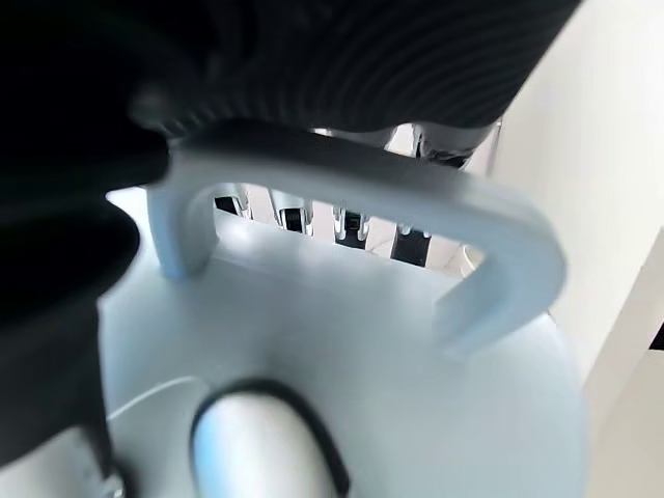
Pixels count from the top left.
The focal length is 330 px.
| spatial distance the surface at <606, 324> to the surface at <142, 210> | 472 millimetres |
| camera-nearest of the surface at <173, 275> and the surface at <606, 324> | the surface at <173, 275> |
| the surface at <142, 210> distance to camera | 95 millimetres |
